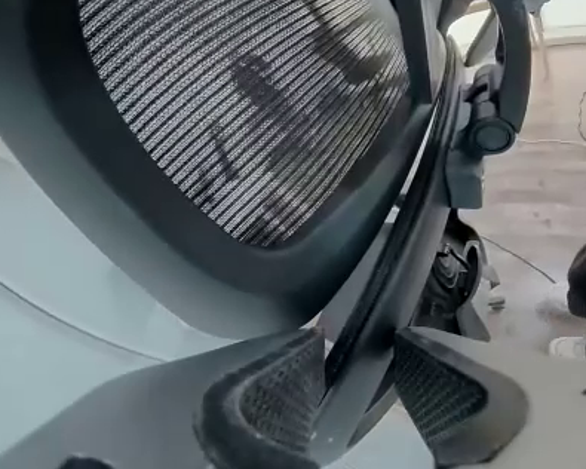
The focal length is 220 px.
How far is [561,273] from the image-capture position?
51.1 centimetres

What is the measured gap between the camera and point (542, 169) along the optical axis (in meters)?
0.702

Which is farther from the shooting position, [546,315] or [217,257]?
[546,315]

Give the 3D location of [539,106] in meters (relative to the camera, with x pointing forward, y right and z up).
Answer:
(0.788, 1.636, 0.905)

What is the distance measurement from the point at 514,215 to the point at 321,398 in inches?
50.42

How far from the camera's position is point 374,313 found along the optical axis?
101mm

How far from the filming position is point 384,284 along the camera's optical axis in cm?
10.2

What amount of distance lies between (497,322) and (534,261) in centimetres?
33.7

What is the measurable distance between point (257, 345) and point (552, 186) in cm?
145.5

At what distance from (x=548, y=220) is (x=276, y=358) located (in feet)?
4.313

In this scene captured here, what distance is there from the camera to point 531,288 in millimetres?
597

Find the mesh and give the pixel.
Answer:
(241, 64)

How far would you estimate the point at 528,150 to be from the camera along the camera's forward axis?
794mm

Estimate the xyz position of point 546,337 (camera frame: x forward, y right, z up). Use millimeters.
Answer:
(483, 955, -455)

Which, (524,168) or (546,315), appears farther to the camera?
(524,168)

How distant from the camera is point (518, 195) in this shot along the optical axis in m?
0.778

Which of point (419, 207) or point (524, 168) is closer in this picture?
point (419, 207)

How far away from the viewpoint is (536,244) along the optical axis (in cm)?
64.0
